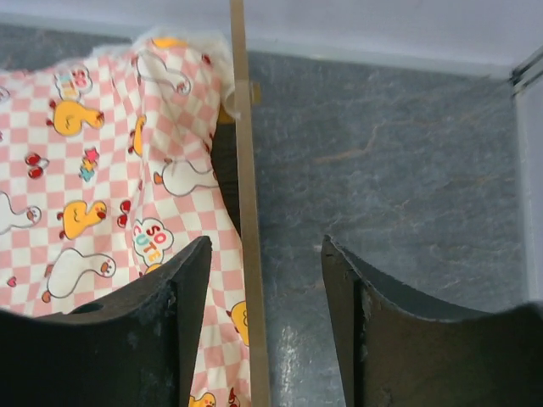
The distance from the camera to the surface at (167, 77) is 31.8 cm.
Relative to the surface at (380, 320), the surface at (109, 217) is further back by 22.9 cm.
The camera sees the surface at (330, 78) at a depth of 49.9 cm.
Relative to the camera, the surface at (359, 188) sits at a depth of 46.1 cm.
